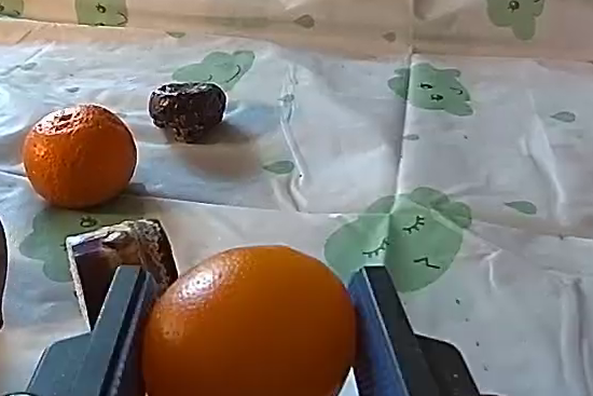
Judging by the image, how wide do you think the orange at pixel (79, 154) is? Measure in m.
Approx. 0.046 m
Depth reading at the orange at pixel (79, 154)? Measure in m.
Approx. 0.253 m
